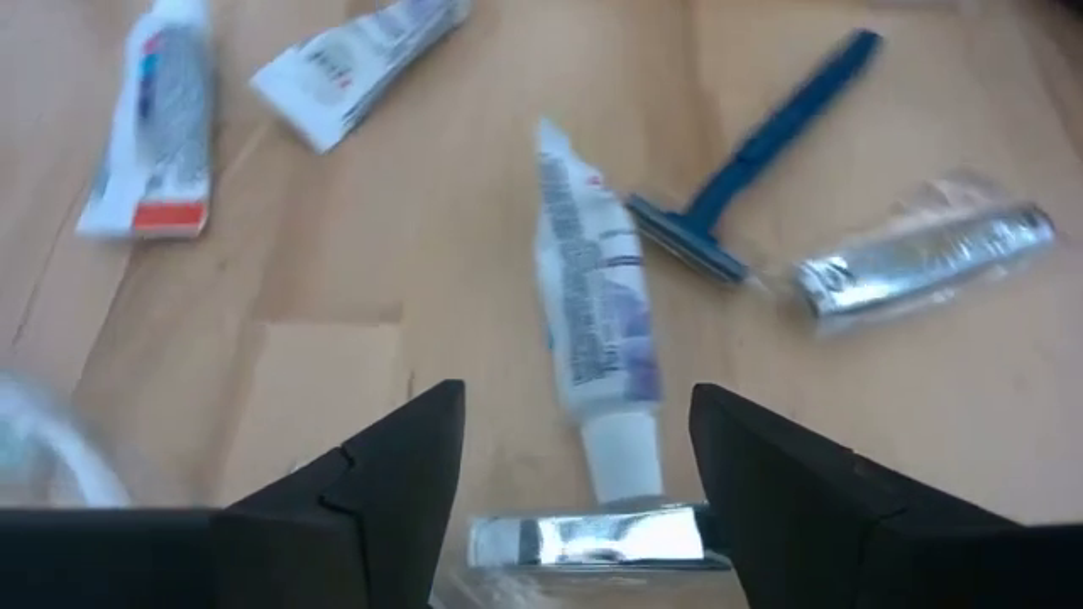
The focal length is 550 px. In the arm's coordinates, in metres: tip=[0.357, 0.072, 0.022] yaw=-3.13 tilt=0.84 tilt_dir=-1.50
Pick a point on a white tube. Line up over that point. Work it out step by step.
White tube: at (584, 296)
Where the gripper would land: (588, 429)
Error right in the image: about 0.000 m
Error up in the image: about 0.031 m
Image right, in the arm's axes = (cos(yaw), sin(yaw)) = (cos(-3.13), sin(-3.13)) = (-1.000, -0.012)
Image up, in the arm's axes = (-sin(yaw), cos(yaw)) = (0.012, -1.000)
Move = error right * image right + error up * image up = 0.000 * (-1.000, -0.012) + 0.031 * (0.012, -1.000) = (0.000, -0.031) m
Target = tip + move = (0.357, 0.072) + (0.000, -0.031) = (0.357, 0.041) m
Distance to move = sqrt(0.000^2 + (-0.031)^2) = 0.031 m
Lined up to begin with (within 0.02 m)? 0.031 >= 0.02, so no
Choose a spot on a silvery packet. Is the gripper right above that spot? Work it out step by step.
Silvery packet: at (584, 538)
Where the gripper would land: (588, 429)
Error right in the image: about -0.001 m
Error up in the image: about -0.023 m
Image right, in the arm's axes = (cos(yaw), sin(yaw)) = (cos(-3.13), sin(-3.13)) = (-1.000, -0.012)
Image up, in the arm's axes = (-sin(yaw), cos(yaw)) = (0.012, -1.000)
Move = error right * image right + error up * image up = -0.001 * (-1.000, -0.012) + (-0.023) * (0.012, -1.000) = (0.001, 0.023) m
Target = tip + move = (0.357, 0.072) + (0.001, 0.023) = (0.358, 0.095) m
Distance to move = sqrt(0.001^2 + 0.023^2) = 0.023 m
Lined up (within 0.02 m)? 0.023 >= 0.02, so no
